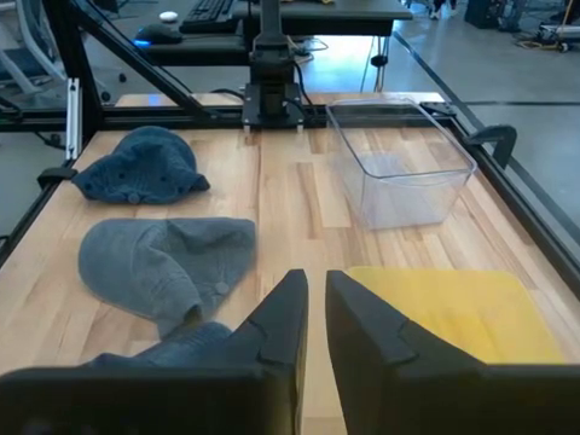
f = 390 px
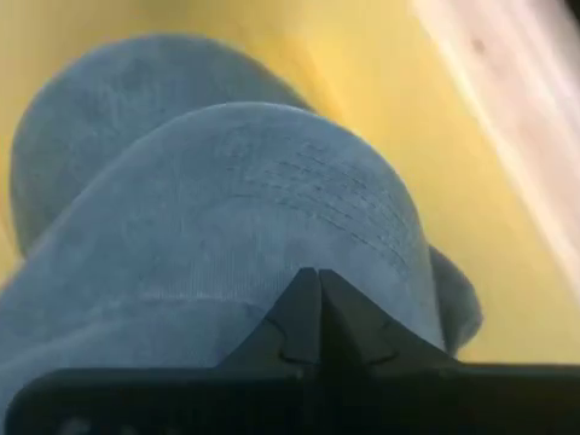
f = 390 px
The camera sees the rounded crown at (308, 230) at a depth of 11.9 centimeters.
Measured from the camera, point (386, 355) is 6.2 centimeters away.
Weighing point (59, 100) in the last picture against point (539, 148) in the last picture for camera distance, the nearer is point (59, 100) in the last picture.
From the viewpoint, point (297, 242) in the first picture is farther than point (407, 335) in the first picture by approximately 46.7 centimeters.
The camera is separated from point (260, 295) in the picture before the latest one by 46.4 centimeters.
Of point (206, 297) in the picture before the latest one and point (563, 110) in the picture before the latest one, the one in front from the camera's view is point (206, 297) in the picture before the latest one.
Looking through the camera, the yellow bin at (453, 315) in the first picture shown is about 43.6 centimeters away.
